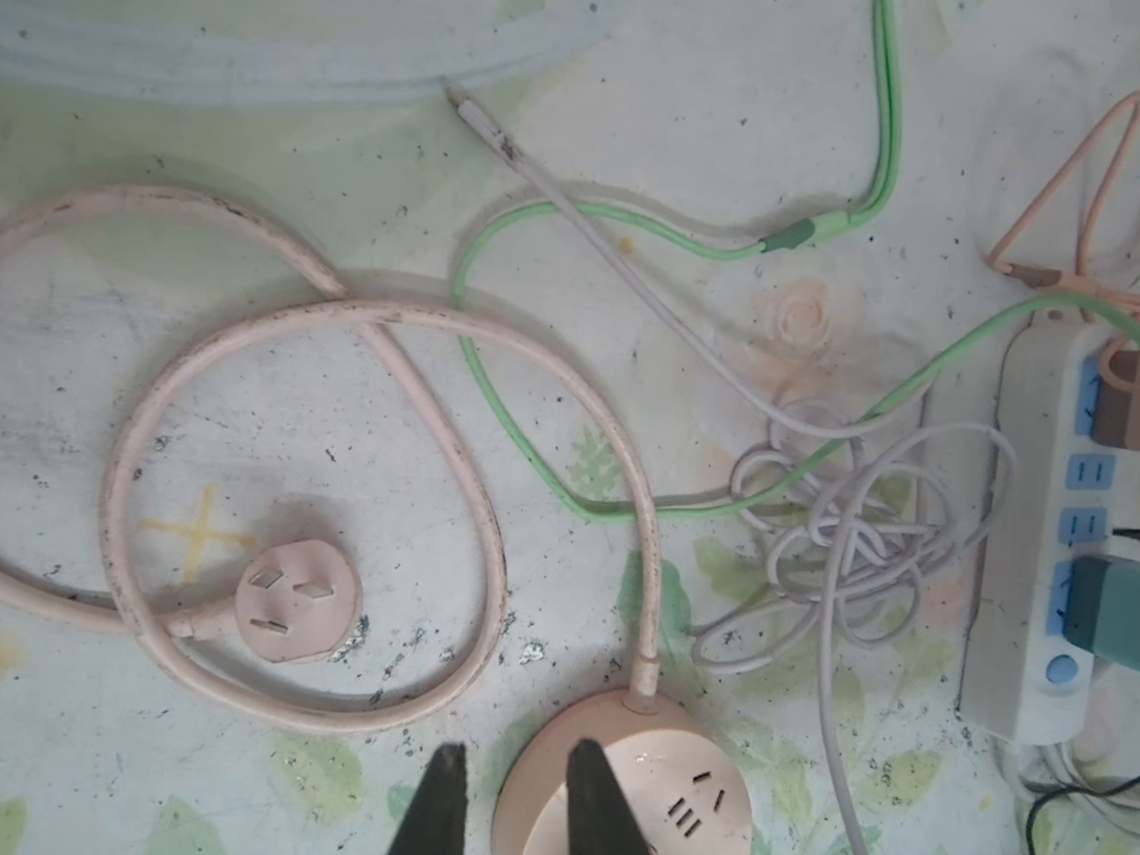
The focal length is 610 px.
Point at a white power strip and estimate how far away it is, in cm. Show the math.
Pixel: (1029, 674)
Endpoints: (1018, 743), (1074, 321)
Size in the image = √((1074 - 1018)² + (743 - 321)²) = 426 px
Real size ≈ 18.9 cm
Distance from the camera = focal length × real size / size in the image = 610 × 18.9 / 426 = 27.1 cm
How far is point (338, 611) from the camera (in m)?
0.19
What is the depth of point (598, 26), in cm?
22.3
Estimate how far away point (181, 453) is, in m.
0.20
